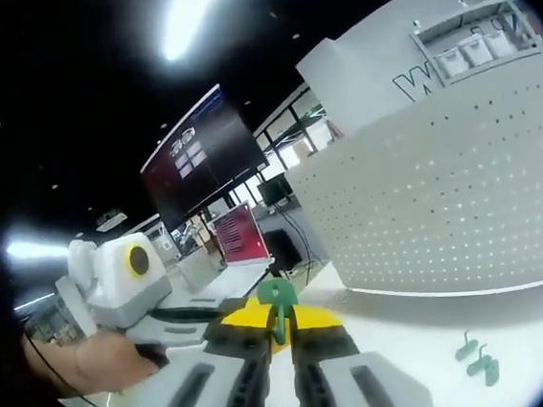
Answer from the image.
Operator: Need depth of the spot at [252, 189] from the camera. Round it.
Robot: 5.66 m
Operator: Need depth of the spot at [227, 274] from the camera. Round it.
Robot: 0.89 m
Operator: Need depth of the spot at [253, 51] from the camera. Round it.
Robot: 2.02 m
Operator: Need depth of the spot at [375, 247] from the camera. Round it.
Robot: 0.38 m
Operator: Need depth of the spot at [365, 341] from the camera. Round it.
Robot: 0.31 m
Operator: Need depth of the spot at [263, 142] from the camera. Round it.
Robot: 5.10 m
